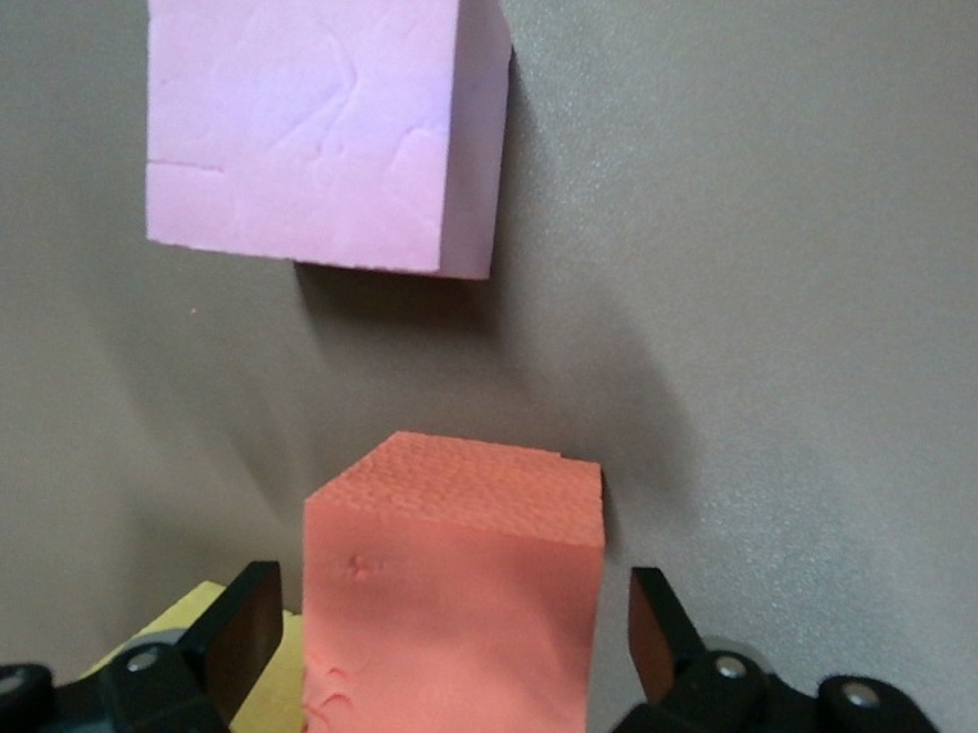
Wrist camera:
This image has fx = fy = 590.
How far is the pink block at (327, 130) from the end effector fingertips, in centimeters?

Something like 12.2 cm.

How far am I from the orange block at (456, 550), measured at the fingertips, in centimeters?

The fingertips are 5.8 cm from the orange block at (456, 550).

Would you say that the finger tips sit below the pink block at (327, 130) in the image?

Yes.

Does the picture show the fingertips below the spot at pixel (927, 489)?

Yes.

